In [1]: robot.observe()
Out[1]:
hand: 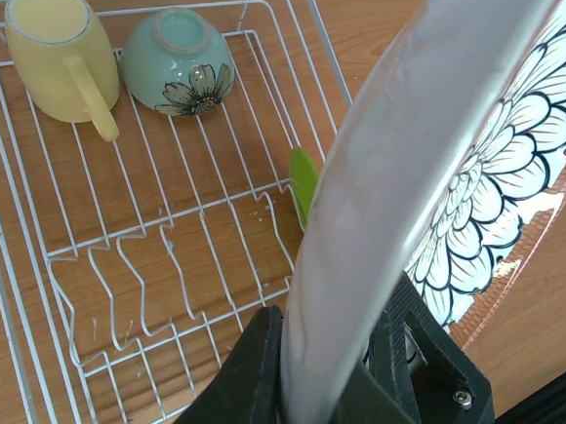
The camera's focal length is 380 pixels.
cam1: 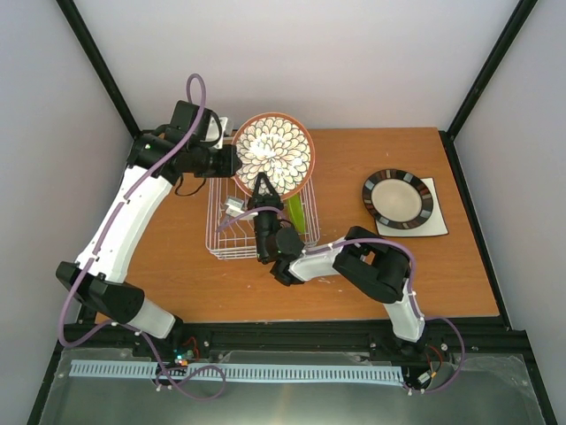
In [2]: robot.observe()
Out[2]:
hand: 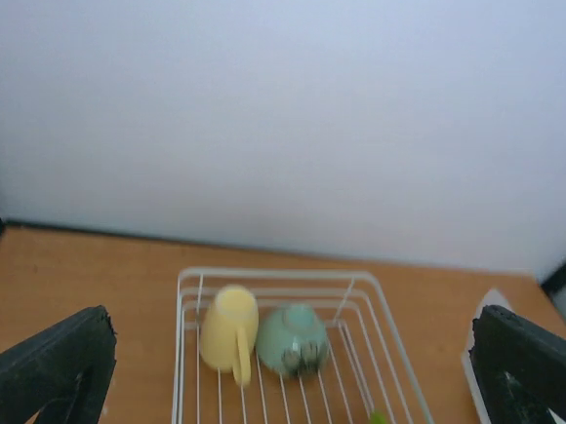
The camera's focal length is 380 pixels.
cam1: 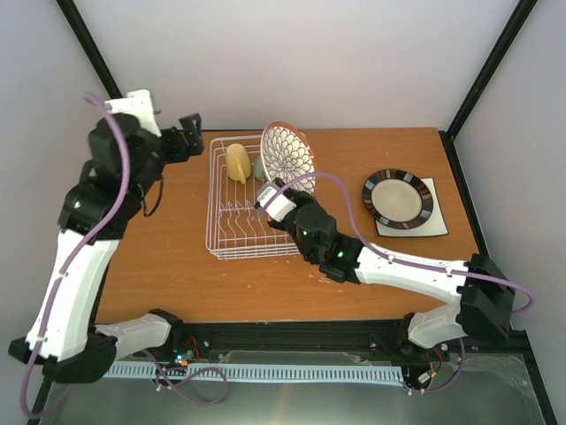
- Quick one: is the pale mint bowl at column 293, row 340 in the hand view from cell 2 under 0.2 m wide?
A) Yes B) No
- A
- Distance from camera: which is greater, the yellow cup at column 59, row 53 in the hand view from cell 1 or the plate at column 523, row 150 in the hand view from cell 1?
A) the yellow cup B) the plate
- A
